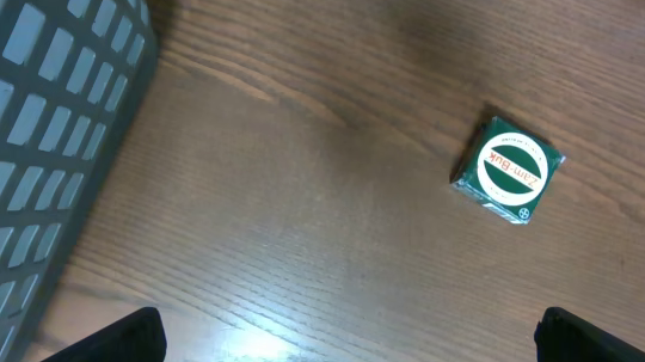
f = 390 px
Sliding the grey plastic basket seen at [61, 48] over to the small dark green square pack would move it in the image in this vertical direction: down.
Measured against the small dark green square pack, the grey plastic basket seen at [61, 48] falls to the left in the image.
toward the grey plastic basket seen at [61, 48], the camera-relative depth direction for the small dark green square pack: closer
